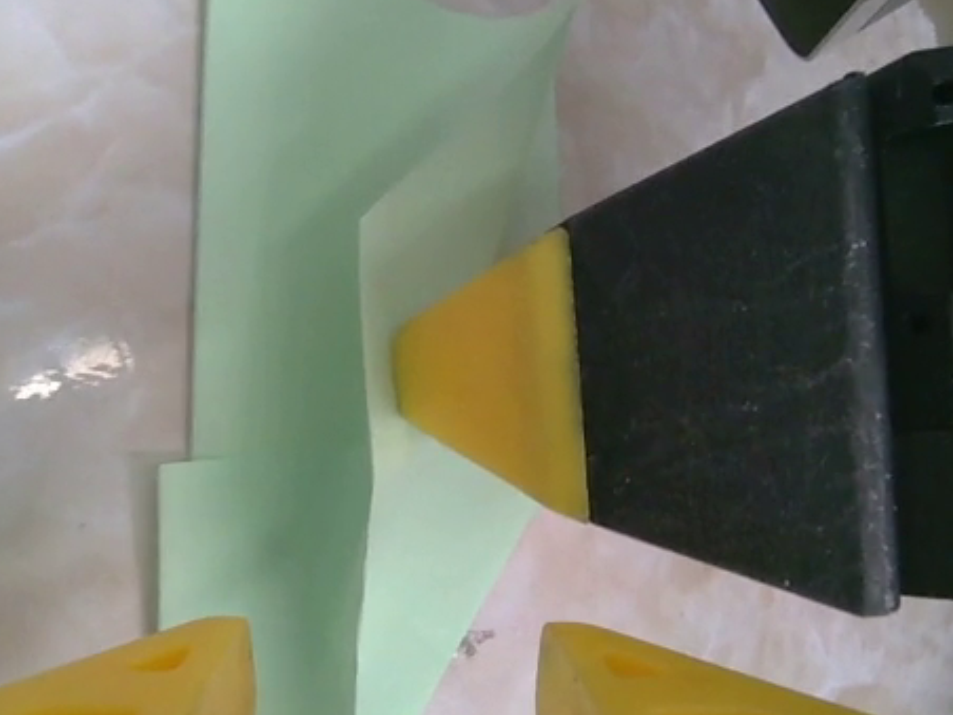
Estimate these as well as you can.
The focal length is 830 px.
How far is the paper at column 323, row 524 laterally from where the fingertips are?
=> left 13 mm
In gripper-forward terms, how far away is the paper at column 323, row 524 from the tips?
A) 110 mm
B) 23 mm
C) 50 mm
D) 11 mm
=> C
